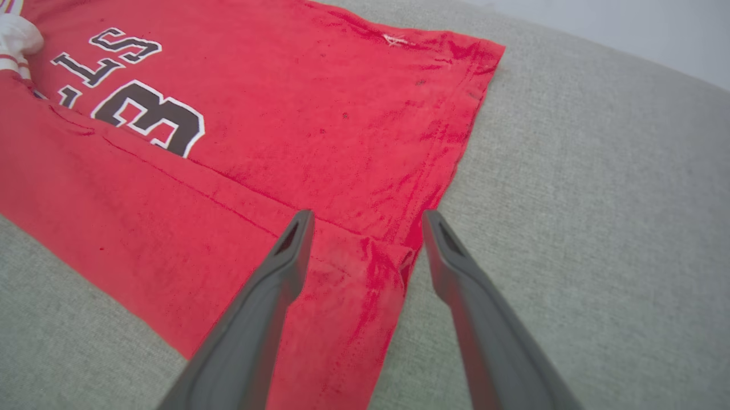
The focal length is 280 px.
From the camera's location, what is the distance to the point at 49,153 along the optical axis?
0.157 m

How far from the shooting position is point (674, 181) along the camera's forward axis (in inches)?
6.81

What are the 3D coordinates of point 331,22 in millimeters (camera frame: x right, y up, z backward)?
(-25, 144, -222)

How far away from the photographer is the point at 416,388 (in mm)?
122

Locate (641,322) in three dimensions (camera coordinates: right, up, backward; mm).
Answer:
(142, -62, -135)

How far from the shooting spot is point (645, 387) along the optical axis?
0.406 feet

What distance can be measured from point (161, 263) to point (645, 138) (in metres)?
0.311

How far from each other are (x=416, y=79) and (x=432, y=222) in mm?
136

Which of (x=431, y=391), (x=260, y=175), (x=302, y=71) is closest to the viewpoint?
(x=431, y=391)

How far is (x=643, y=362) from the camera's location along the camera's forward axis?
128 millimetres

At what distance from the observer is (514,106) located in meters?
0.193

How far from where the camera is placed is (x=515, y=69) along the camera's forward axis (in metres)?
0.214

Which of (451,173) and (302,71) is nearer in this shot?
(451,173)

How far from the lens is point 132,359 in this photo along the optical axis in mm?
125

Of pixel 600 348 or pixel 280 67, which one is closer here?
pixel 600 348

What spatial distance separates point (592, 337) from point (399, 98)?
0.171 m

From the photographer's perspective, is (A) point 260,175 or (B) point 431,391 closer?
(B) point 431,391

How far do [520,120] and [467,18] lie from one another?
0.416 ft

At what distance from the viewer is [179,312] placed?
0.412 ft

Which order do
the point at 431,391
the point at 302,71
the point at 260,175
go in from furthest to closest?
the point at 302,71 > the point at 260,175 > the point at 431,391

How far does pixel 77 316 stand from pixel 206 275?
0.070 meters

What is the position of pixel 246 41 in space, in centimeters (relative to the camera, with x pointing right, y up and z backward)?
(-9.0, 12.2, -21.1)

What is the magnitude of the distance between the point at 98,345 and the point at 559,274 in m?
0.231
